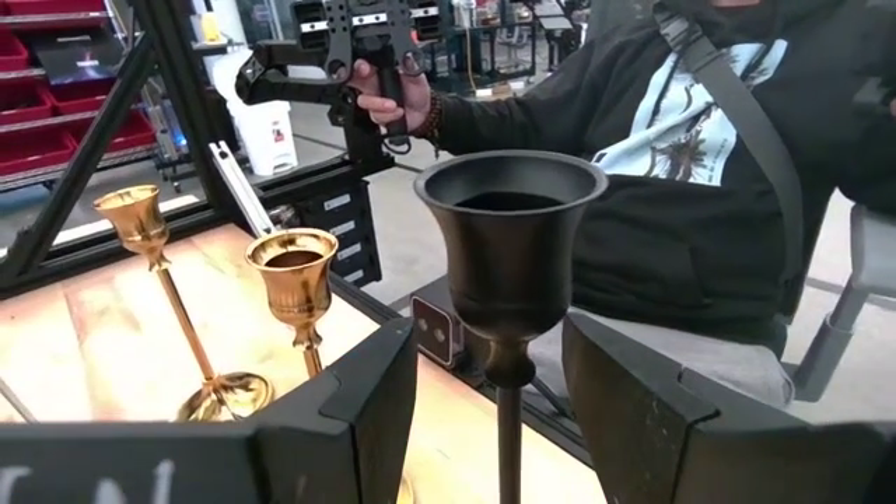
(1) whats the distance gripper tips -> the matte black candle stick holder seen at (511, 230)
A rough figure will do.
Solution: Around 43mm, I'd say.
